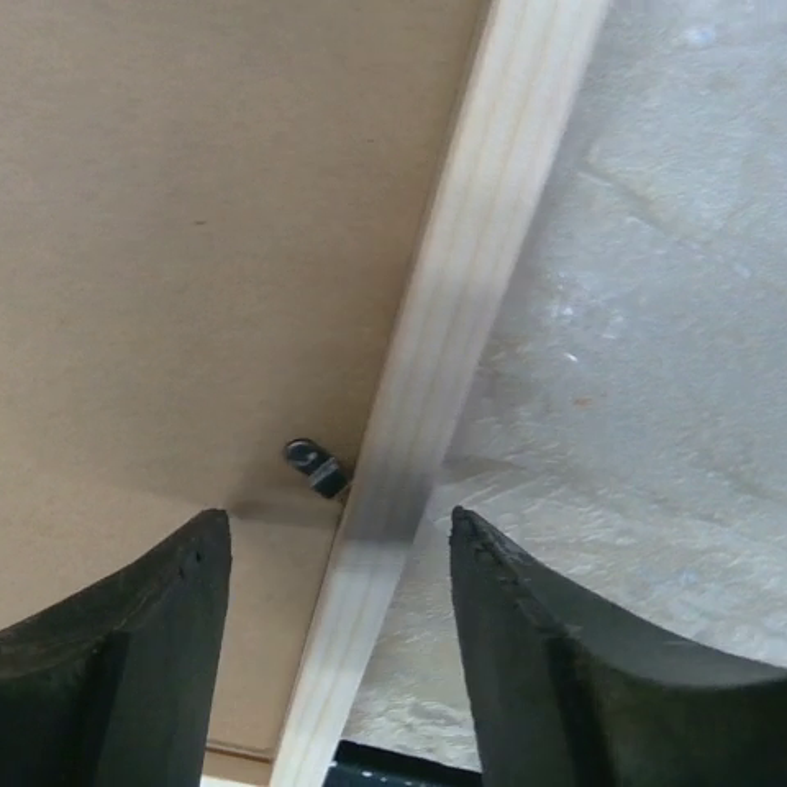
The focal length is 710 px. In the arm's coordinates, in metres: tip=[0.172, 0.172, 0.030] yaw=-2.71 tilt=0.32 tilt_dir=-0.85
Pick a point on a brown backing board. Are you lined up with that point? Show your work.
Brown backing board: pixel (28, 228)
Going straight down, the gripper lands at: (344, 491)
Gap right in the picture ≈ -0.061 m
Gap up in the picture ≈ 0.058 m
Picture right, in the arm's axes = (cos(yaw), sin(yaw)) = (cos(-2.71), sin(-2.71)) = (-0.908, -0.418)
Picture up, in the arm's axes = (-sin(yaw), cos(yaw)) = (0.418, -0.908)
Move = gap right * picture right + gap up * picture up = -0.061 * (-0.908, -0.418) + 0.058 * (0.418, -0.908) = (0.080, -0.027) m
Target = tip + move = (0.172, 0.172) + (0.080, -0.027) = (0.252, 0.145) m
Length of the move = sqrt(0.080^2 + (-0.027)^2) = 0.084 m
Lined up (within 0.02 m)? 0.084 >= 0.02, so no
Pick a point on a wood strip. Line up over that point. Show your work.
Wood strip: pixel (540, 31)
Going straight down, the gripper lands at: (344, 491)
Gap right in the picture ≈ 0.030 m
Gap up in the picture ≈ 0.092 m
Picture right, in the arm's axes = (cos(yaw), sin(yaw)) = (cos(-2.71), sin(-2.71)) = (-0.908, -0.418)
Picture up, in the arm's axes = (-sin(yaw), cos(yaw)) = (0.418, -0.908)
Move = gap right * picture right + gap up * picture up = 0.030 * (-0.908, -0.418) + 0.092 * (0.418, -0.908) = (0.011, -0.096) m
Target = tip + move = (0.172, 0.172) + (0.011, -0.096) = (0.183, 0.076) m
Length of the move = sqrt(0.011^2 + (-0.096)^2) = 0.097 m
Lined up to begin with (within 0.02 m)? 0.097 >= 0.02, so no
